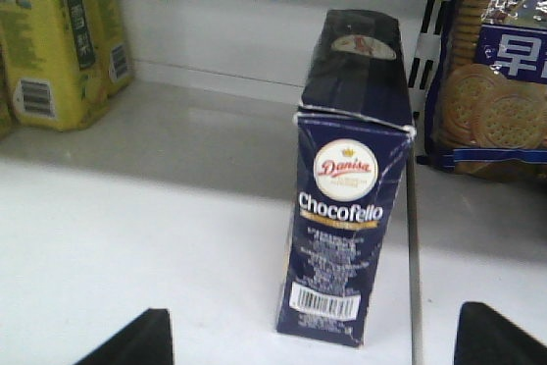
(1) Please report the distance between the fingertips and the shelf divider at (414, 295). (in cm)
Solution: Around 17.0 cm
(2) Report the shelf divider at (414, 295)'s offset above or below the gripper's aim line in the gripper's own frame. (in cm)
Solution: 7.0 cm down
